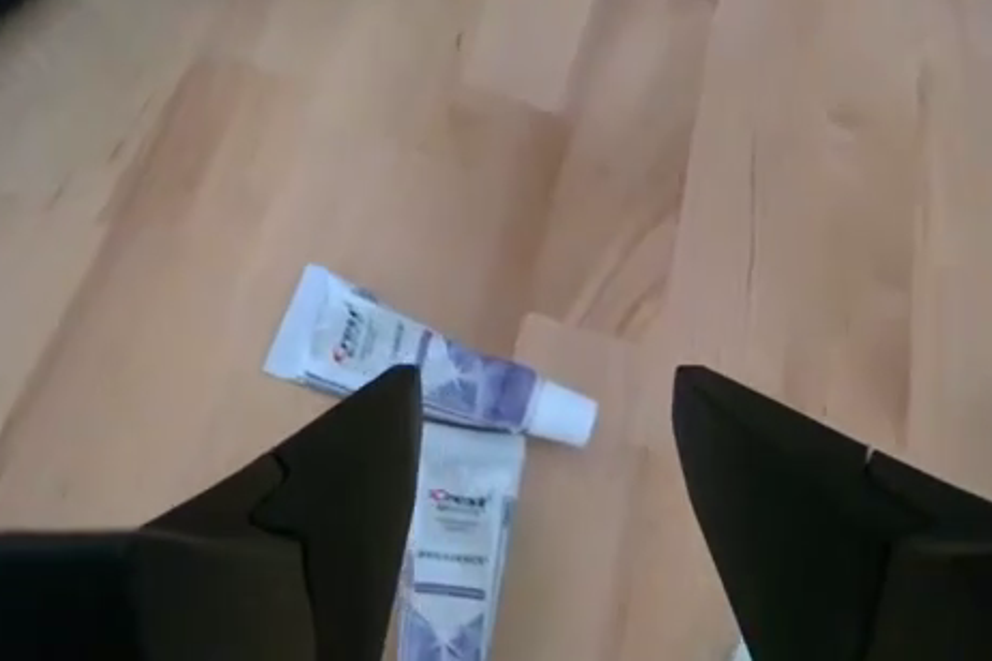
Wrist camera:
How much should the hand move in the plane normal to the approach direction to point right at the cap? No need to be exact. right: 0in, then down: 2in
How far should the hand move laterally to line up with the small white toothpaste tube at x=342, y=340? No need to be exact. left: 2in
From the camera, how far is the small white toothpaste tube at x=342, y=340? No need to be exact. roughly 8in
